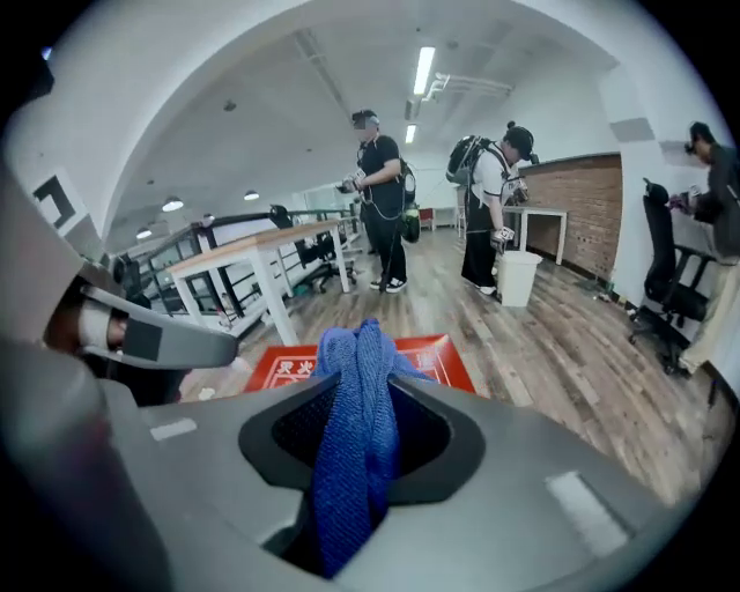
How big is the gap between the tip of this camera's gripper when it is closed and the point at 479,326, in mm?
1202

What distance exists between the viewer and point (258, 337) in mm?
1275

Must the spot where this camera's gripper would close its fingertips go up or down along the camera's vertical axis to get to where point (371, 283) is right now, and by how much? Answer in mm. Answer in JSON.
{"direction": "up", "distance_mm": 133}

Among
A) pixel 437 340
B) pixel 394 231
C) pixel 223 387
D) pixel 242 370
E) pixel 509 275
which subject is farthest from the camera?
pixel 394 231

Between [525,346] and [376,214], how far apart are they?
144.1 cm

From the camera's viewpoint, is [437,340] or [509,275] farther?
[509,275]

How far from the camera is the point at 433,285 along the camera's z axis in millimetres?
1709

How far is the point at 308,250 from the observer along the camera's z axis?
1.930 m

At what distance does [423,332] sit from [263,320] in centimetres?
139.6

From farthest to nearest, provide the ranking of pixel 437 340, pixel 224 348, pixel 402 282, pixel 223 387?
pixel 402 282
pixel 223 387
pixel 437 340
pixel 224 348

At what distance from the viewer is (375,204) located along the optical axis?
1378mm

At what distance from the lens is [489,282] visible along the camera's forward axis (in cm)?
139.2

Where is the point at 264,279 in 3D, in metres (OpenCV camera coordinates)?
(-0.418, -0.048, 0.638)

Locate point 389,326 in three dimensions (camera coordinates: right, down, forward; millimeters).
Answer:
(142, 249, 1210)

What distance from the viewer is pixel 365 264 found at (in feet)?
8.970

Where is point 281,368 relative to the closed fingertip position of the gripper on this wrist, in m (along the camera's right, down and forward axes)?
(-0.143, 0.080, 0.163)

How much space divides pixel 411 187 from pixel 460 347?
1308mm

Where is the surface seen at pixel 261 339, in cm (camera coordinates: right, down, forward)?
(-85.2, 38.4, 124.3)

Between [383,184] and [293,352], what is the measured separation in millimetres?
1413

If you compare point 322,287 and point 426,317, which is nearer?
point 426,317

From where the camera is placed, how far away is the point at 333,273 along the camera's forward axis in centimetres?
213.7

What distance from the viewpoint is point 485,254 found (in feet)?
4.272

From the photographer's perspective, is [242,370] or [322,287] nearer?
[242,370]

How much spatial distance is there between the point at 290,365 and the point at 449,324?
109.3cm

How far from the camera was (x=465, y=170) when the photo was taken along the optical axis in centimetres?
109.7

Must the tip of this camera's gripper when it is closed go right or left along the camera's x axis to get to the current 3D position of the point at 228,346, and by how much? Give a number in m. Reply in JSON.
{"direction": "left", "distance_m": 0.093}

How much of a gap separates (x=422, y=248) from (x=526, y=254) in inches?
88.94
